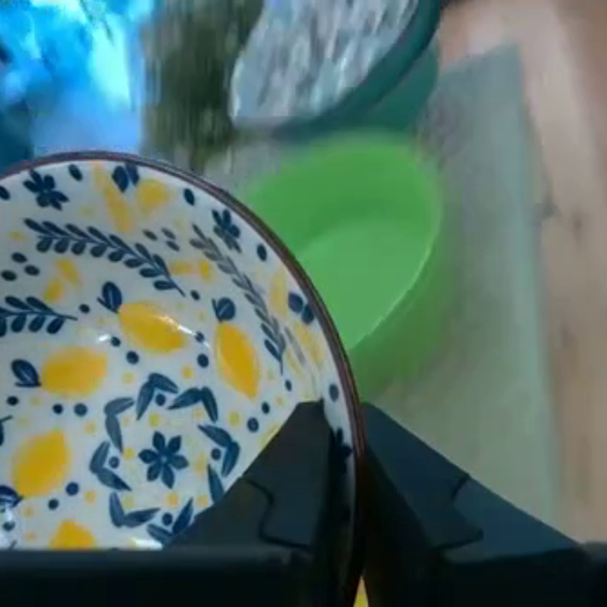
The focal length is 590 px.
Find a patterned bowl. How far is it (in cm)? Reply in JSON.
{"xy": [89, 346], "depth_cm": 14.8}
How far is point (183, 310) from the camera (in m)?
0.137
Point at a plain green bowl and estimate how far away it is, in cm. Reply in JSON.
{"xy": [346, 200], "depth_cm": 27.7}
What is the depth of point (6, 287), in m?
0.140
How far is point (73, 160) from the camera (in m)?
0.119
